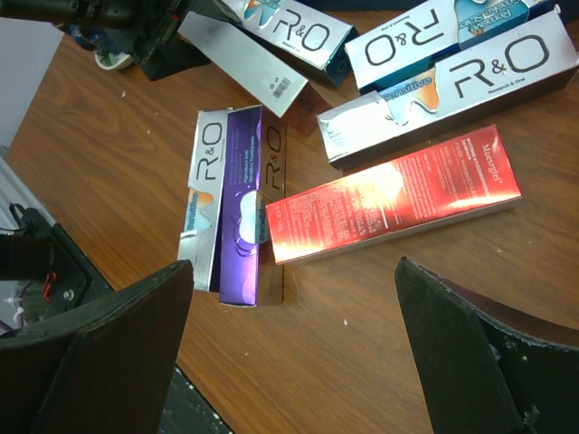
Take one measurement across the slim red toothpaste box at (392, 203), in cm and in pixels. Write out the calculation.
Actual size ≈ 19.3 cm
Endpoints: (273, 245), (509, 163)
Size in the image = sqrt((509 - 273)^2 + (245 - 163)^2) = 250 px
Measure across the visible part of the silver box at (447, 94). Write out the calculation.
Actual size ≈ 5.0 cm
Endpoints: (435, 66), (461, 124)
Size in the image = sqrt((461 - 435)^2 + (124 - 66)^2) = 64 px
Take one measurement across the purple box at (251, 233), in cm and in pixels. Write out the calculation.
Actual size ≈ 18.6 cm
Endpoints: (250, 306), (255, 106)
Size in the image = sqrt((255 - 250)^2 + (306 - 106)^2) = 200 px
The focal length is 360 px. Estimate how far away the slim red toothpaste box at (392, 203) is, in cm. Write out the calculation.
Distance from the camera = focal length * actual size / size in the image = 360 * 19.3 / 250 = 27.8 cm
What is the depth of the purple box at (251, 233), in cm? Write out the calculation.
Distance from the camera = focal length * actual size / size in the image = 360 * 18.6 / 200 = 33.5 cm
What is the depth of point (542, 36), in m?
0.245
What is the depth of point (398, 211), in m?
0.273
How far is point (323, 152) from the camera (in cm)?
35.3
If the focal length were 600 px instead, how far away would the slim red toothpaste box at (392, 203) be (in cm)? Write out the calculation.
Distance from the camera = focal length * actual size / size in the image = 600 * 19.3 / 250 = 46.3 cm
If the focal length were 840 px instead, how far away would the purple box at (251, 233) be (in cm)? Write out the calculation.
Distance from the camera = focal length * actual size / size in the image = 840 * 18.6 / 200 = 78.1 cm
